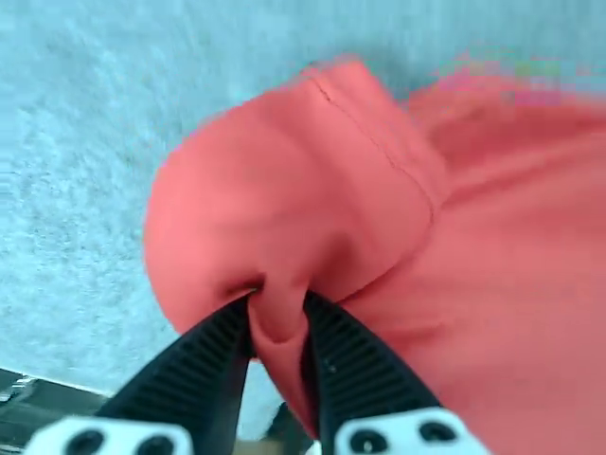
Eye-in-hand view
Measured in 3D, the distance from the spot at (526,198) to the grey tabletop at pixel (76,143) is 18.9 centimetres.
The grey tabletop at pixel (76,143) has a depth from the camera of 17.9 centimetres.
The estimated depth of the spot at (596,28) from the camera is 16.3 centimetres.
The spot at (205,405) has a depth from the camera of 8.4 centimetres.
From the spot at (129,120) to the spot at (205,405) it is 12.9 centimetres.
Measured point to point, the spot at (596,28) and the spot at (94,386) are 29.3 centimetres apart.
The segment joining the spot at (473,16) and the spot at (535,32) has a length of 2.5 centimetres.
